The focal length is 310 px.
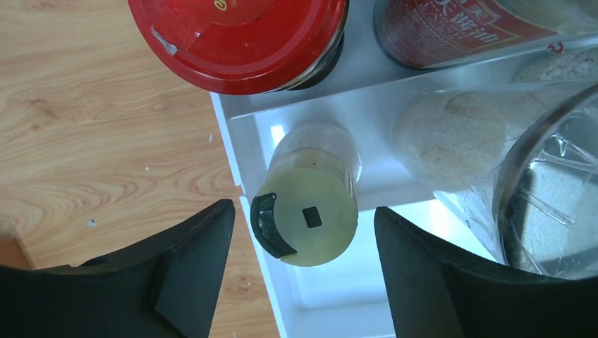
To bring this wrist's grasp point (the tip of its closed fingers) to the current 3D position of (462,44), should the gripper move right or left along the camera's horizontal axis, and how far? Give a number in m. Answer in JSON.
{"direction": "right", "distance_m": 0.052}

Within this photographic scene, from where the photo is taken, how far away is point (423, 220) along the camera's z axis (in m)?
0.239

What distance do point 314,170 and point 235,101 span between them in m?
0.113

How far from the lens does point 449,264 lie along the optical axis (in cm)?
7.7

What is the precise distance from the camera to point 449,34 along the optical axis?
0.096 metres

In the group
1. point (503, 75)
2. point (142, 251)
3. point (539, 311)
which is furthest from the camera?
point (503, 75)

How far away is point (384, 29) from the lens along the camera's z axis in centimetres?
16.6

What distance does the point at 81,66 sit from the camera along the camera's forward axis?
0.239m

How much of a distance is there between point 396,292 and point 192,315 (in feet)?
0.236

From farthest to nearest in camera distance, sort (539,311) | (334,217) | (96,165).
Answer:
1. (96,165)
2. (334,217)
3. (539,311)

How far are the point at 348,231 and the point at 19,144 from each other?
0.997 ft

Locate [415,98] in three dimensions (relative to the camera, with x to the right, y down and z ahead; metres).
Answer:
(0.077, -0.051, 0.210)

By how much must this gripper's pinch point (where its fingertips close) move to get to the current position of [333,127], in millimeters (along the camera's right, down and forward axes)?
(21, -49, 63)

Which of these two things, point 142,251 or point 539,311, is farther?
point 142,251

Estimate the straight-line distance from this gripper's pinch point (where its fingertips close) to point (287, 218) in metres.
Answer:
0.018

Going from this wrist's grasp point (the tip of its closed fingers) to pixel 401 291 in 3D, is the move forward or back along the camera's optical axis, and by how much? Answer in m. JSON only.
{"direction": "back", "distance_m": 0.043}

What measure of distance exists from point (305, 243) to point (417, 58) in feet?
0.356

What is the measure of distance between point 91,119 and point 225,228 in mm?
195

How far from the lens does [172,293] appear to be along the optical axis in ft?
0.277

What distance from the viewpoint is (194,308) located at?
3.97 inches

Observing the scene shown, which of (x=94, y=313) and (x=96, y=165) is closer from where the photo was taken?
(x=94, y=313)

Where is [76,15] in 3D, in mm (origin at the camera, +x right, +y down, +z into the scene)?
(-173, -119, 229)

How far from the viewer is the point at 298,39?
0.279 feet

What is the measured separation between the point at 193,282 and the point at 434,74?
0.195 metres

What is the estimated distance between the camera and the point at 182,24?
0.284 ft

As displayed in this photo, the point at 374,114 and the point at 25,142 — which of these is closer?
the point at 374,114

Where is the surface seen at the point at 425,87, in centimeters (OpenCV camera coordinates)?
(8.5, -5.9, 21.2)
